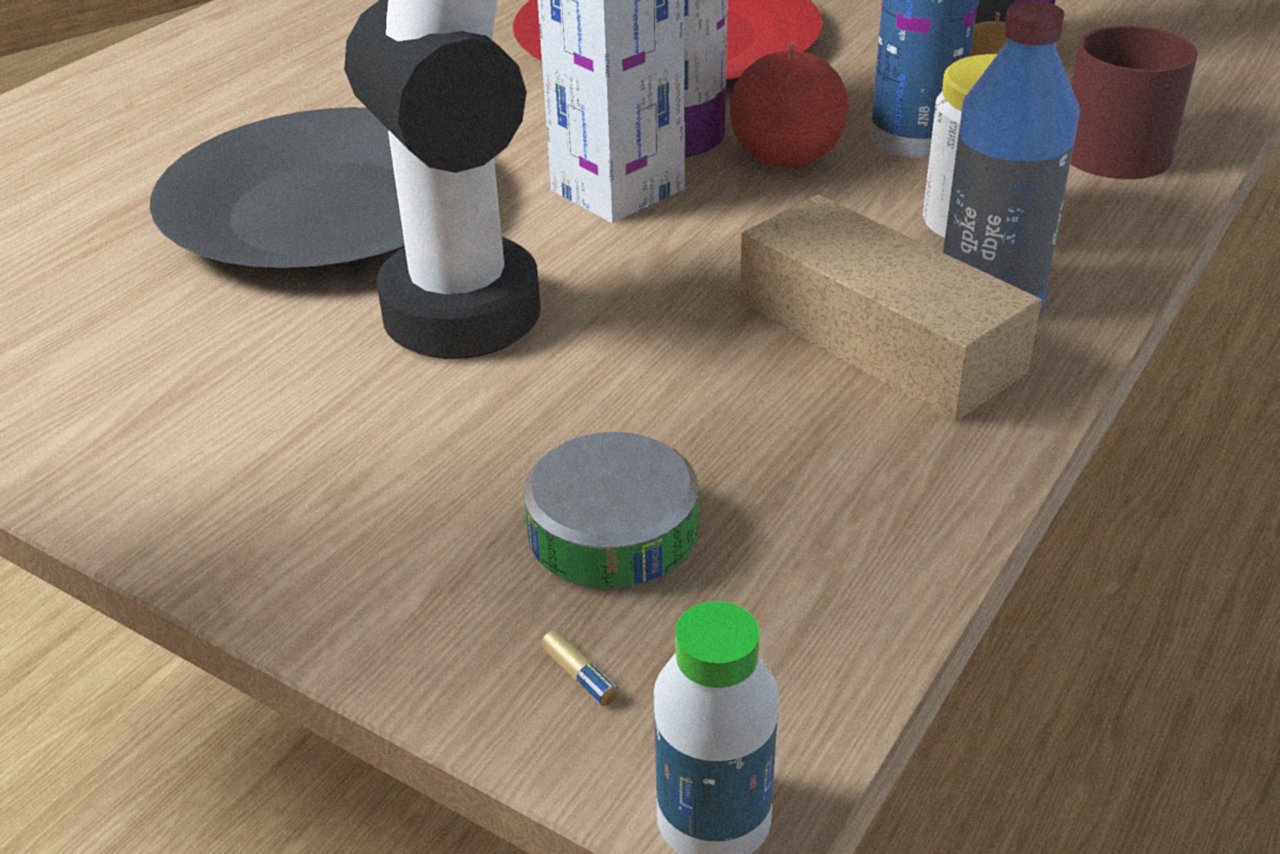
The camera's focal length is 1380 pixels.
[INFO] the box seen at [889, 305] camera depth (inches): 30
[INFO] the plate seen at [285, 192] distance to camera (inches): 38
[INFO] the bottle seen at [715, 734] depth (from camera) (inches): 19
